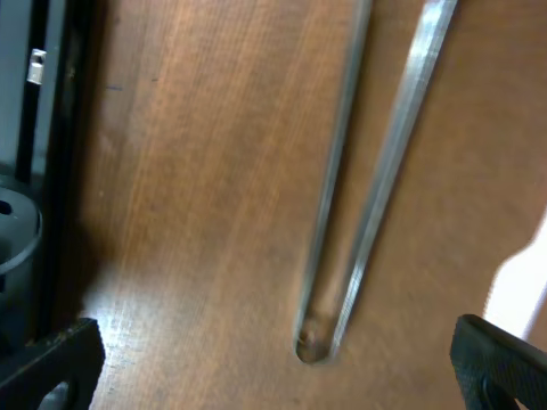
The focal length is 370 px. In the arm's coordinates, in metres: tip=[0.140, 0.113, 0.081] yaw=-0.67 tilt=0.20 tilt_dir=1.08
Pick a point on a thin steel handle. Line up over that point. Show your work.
Thin steel handle: at (386, 171)
Spot straight below the gripper: (285, 226)
Error right in the picture ≈ 0.048 m
Error up in the picture ≈ 0.028 m
Picture right, in the arm's axes = (cos(yaw), sin(yaw)) = (cos(-0.67), sin(-0.67)) = (0.784, -0.621)
Picture up, in the arm's axes = (-sin(yaw), cos(yaw)) = (0.621, 0.784)
Move = error right × picture right + error up × picture up = 0.048 × (0.784, -0.621) + 0.028 × (0.621, 0.784) = (0.055, -0.008) m
Target = tip + move = (0.140, 0.113) + (0.055, -0.008) = (0.195, 0.105) m
Distance to move = √(0.055² + (-0.008)²) = 0.056 m
Lined up already (within 0.02 m)? 0.056 ≥ 0.02, so no
